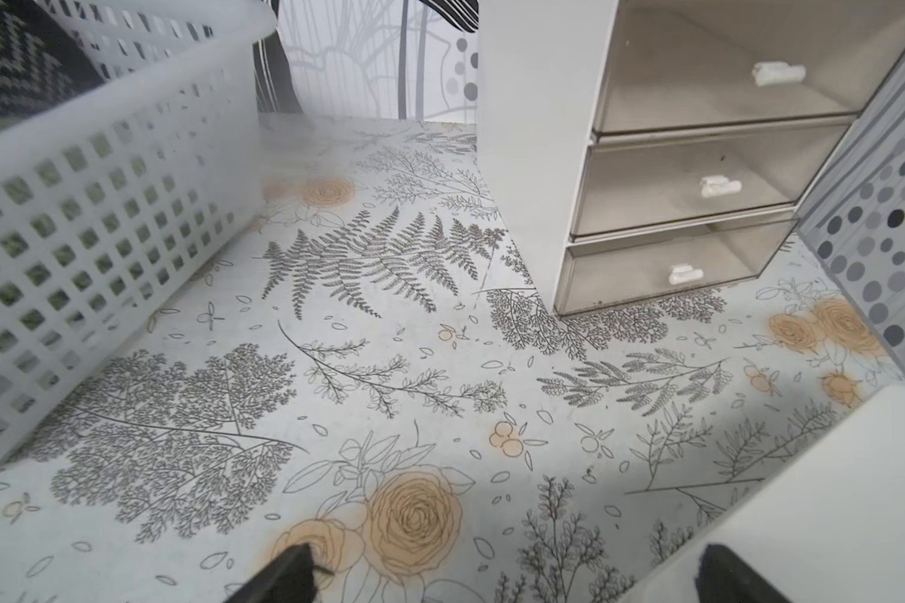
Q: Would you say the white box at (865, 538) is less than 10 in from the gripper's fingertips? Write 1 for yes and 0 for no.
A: 1
